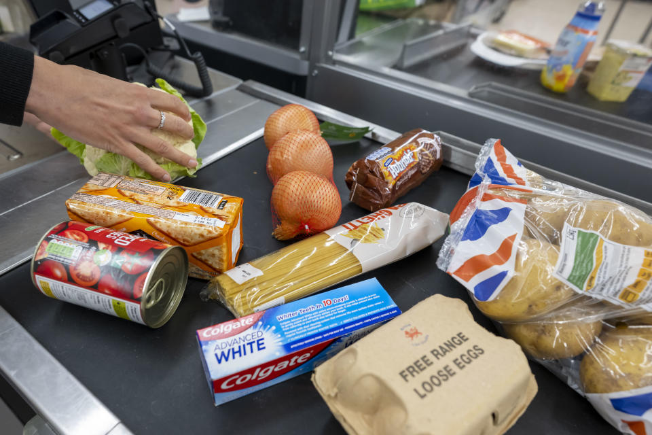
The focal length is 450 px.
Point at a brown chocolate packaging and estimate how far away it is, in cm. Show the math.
Position in the image: (394, 169)
Edges: (349, 198), (441, 139)
Apparent span = √((441 − 349)² + (198 − 139)²) = 109 px
Actual span ≈ 13.4 cm
Depth = focal length × actual span / apparent span = 450 × 13.4 / 109 = 55.3 cm
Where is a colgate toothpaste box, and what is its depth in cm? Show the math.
Position in the image: (288, 337)
Edges: (205, 372), (390, 298)
Apparent span = √((390 − 205)² + (372 − 298)²) = 199 px
Actual span ≈ 16.6 cm
Depth = focal length × actual span / apparent span = 450 × 16.6 / 199 = 37.5 cm
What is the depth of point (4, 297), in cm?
42.4
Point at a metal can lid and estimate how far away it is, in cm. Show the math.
Position in the image: (164, 287)
Edges: (150, 326), (178, 246)
Apparent span = √((178 − 150)² + (326 − 246)²) = 85 px
Actual span ≈ 7.6 cm
Depth = focal length × actual span / apparent span = 450 × 7.6 / 85 = 40.2 cm
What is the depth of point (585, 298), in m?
0.382
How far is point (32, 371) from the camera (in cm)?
37.1
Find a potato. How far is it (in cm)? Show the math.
Position in the image: (529, 285)
Edges: (502, 321), (557, 247)
Apparent span = √((557 − 502)² + (321 − 247)²) = 92 px
Actual span ≈ 7.8 cm
Depth = focal length × actual span / apparent span = 450 × 7.8 / 92 = 38.2 cm
